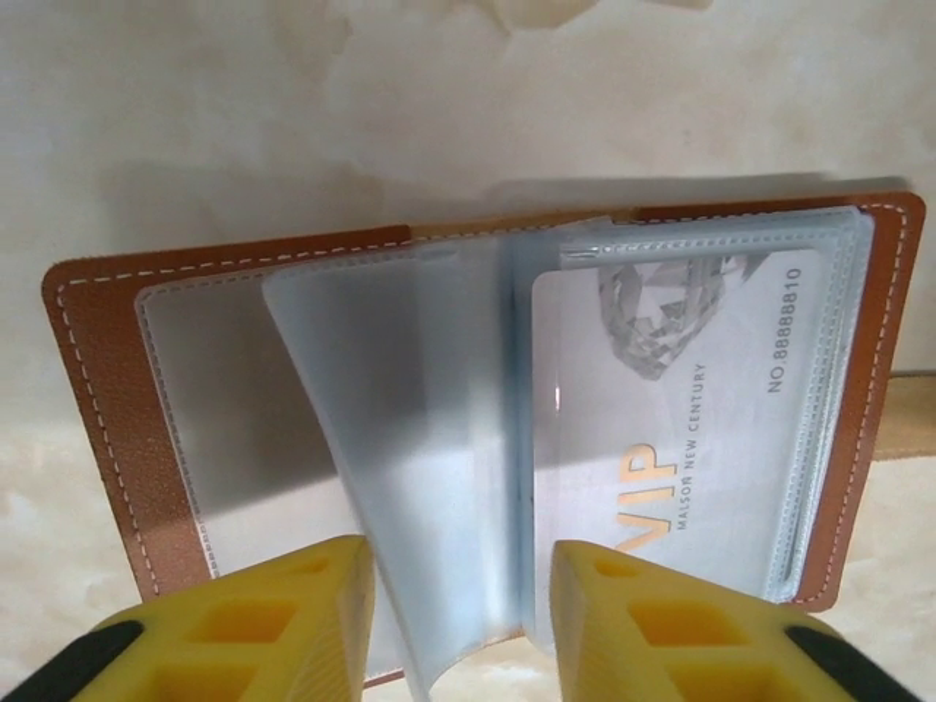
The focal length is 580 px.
After turning the image 90 degrees clockwise, is the open wallet located at <103, 423> below or above the pale credit card located at <686, 423>?

Above

Reading the picture like a line of English text, which of the pale credit card located at <686, 423> or the open wallet located at <103, 423> would you reach last?

The pale credit card

